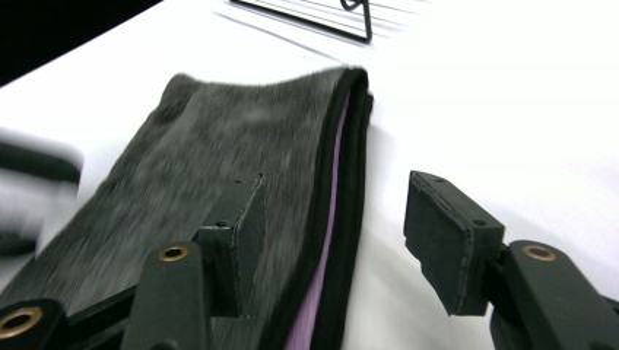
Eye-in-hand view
Q: Where along the depth axis is the pouch at (219, 146), counting from the camera? Round it.
A: 18 cm
Q: Where along the depth axis is the surface at (28, 168), counting from the camera? Round it.
A: 18 cm
Q: Where along the depth axis is the surface at (535, 45), counting from the camera? Round it.
A: 19 cm
Q: Where along the depth axis is the surface at (472, 247), counting from the camera? Round it.
A: 7 cm
Q: Where along the depth axis is the surface at (323, 239), counting from the camera? Round it.
A: 12 cm
Q: Where along the depth axis is the surface at (386, 38), counting from the camera? Round it.
A: 24 cm
Q: I want to know how far the surface at (556, 228) is from the camera. Round it.
A: 13 cm
Q: the camera and the surface at (340, 229) more than 7 cm apart? (Y/N)
A: Y
